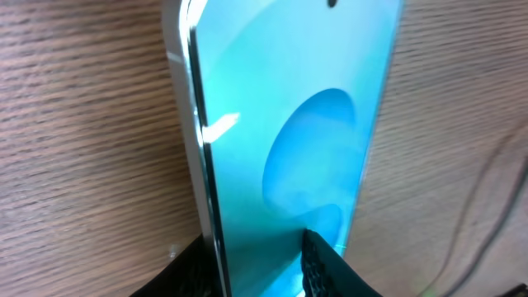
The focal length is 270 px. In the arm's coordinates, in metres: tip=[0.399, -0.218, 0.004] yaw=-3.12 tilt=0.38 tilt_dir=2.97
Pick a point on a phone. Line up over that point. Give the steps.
Phone: at (279, 61)
Where the gripper would land: (261, 244)
Offset right in the picture ≈ 0.006 m
Offset up in the picture ≈ 0.062 m
Picture right, in the arm's axes = (cos(yaw), sin(yaw)) = (cos(-3.12), sin(-3.12)) = (-1.000, -0.022)
Picture up, in the arm's axes = (-sin(yaw), cos(yaw)) = (0.022, -1.000)
Move = offset right × picture right + offset up × picture up = 0.006 × (-1.000, -0.022) + 0.062 × (0.022, -1.000) = (-0.005, -0.062) m
Goal = tip + move = (0.399, -0.218) + (-0.005, -0.062) = (0.394, -0.280) m
Distance to move = √((-0.005)² + (-0.062)²) = 0.062 m
Lined up already (within 0.02 m)? 0.062 ≥ 0.02, so no
